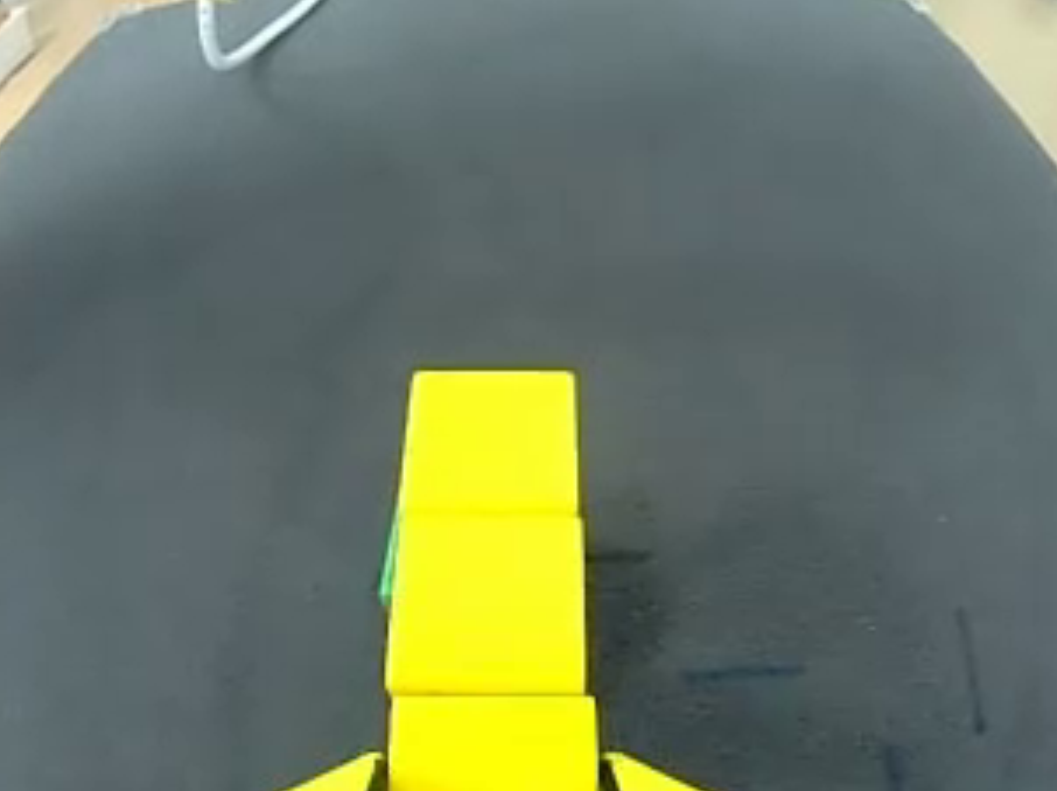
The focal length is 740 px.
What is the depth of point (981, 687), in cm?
18.4
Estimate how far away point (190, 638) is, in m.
0.202
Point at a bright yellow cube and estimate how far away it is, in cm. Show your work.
Position in the image: (484, 617)
Endpoints: (393, 603), (582, 603)
Size in the image = 582 − 393 = 189 px
Actual size ≈ 2.9 cm
Depth = focal length × actual size ÷ size in the image = 740 × 2.9 ÷ 189 = 11.4 cm
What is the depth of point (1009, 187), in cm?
30.8
